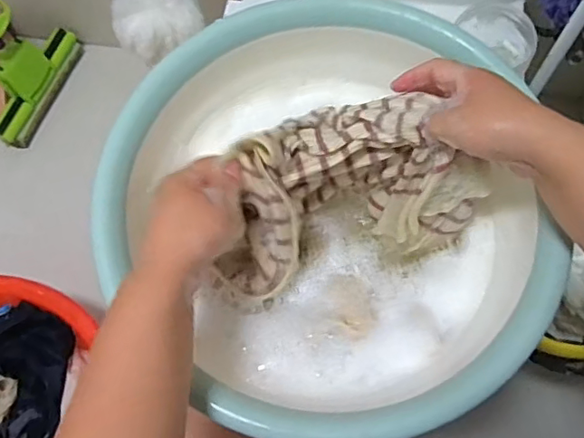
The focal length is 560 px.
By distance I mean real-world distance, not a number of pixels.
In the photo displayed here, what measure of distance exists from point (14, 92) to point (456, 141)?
3.286 feet

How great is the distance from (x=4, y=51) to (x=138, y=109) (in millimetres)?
776

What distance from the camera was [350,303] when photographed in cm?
50.3

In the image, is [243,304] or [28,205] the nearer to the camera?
[243,304]

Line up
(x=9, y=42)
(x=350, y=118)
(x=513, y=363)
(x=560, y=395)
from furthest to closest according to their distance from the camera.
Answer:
1. (x=9, y=42)
2. (x=560, y=395)
3. (x=350, y=118)
4. (x=513, y=363)

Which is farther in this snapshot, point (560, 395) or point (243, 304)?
point (560, 395)

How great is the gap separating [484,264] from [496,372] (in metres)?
0.132

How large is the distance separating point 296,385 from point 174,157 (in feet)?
0.780

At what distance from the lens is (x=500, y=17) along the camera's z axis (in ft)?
1.913

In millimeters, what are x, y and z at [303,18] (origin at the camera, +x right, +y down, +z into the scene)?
(11, -182, 513)

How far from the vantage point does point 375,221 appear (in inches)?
21.03

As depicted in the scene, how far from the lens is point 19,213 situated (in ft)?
3.900

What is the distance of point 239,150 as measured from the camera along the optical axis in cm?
42.9

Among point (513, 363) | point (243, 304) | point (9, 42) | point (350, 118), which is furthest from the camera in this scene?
point (9, 42)

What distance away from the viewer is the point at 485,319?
48.6cm

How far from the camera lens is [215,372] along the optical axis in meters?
0.476

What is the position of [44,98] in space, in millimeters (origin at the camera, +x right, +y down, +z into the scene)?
(-509, -249, 1171)

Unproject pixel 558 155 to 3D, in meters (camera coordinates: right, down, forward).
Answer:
(0.174, -0.042, 0.365)

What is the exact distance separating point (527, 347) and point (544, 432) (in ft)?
2.190

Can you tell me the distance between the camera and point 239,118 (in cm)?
57.4

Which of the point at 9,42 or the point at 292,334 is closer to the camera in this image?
the point at 292,334

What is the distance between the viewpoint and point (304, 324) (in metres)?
0.501
